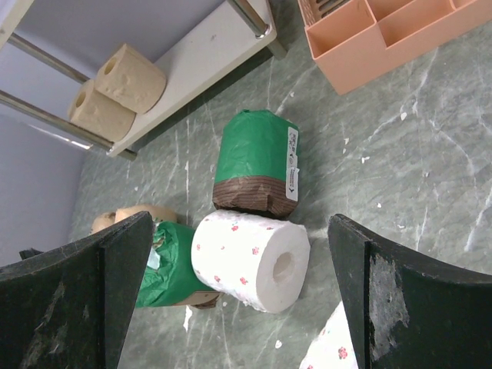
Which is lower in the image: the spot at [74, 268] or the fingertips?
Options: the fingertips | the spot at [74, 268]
the spot at [74, 268]
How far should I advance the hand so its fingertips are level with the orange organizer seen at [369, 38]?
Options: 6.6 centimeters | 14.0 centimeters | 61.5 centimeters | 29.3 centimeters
29.3 centimeters
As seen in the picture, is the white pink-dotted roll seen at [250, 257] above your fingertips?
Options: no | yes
no
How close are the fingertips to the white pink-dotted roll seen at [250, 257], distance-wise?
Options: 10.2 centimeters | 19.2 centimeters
19.2 centimeters
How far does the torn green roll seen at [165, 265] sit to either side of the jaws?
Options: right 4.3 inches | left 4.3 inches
left 4.3 inches
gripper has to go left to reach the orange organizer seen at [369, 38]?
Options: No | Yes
No
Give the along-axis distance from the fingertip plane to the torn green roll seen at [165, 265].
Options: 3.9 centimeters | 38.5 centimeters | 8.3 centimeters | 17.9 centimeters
8.3 centimeters
